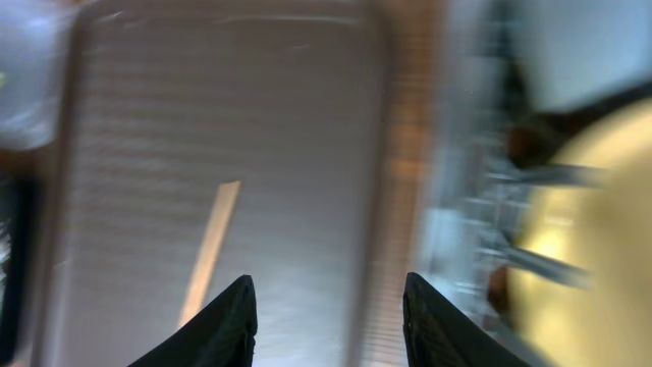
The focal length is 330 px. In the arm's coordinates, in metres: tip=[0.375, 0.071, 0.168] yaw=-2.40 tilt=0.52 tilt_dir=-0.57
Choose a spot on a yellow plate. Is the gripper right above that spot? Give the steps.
Yellow plate: pixel (592, 234)
Where the gripper would land: (354, 240)
Error right in the image ≈ 0.149 m
Error up in the image ≈ 0.011 m
Image right, in the arm's axes = (cos(yaw), sin(yaw)) = (cos(-2.40), sin(-2.40)) = (-0.737, -0.675)
Image up, in the arm's axes = (-sin(yaw), cos(yaw)) = (0.675, -0.737)
Move = error right · image right + error up · image up = 0.149 · (-0.737, -0.675) + 0.011 · (0.675, -0.737) = (-0.102, -0.109) m
Goal = tip + move = (0.375, 0.071) + (-0.102, -0.109) = (0.273, -0.038) m
Length of the move = √((-0.102)² + (-0.109)²) = 0.149 m
Lined up (within 0.02 m)? 0.149 ≥ 0.02, so no
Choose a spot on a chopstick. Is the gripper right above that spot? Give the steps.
Chopstick: pixel (209, 251)
Where the gripper would land: (354, 240)
Error right in the image ≈ -0.125 m
Error up in the image ≈ -0.012 m
Image right, in the arm's axes = (cos(yaw), sin(yaw)) = (cos(-2.40), sin(-2.40)) = (-0.737, -0.675)
Image up, in the arm's axes = (-sin(yaw), cos(yaw)) = (0.675, -0.737)
Move = error right · image right + error up · image up = -0.125 · (-0.737, -0.675) + (-0.012) · (0.675, -0.737) = (0.084, 0.093) m
Goal = tip + move = (0.375, 0.071) + (0.084, 0.093) = (0.459, 0.164) m
Length of the move = √(0.084² + 0.093²) = 0.125 m
Lined up (within 0.02 m)? 0.125 ≥ 0.02, so no
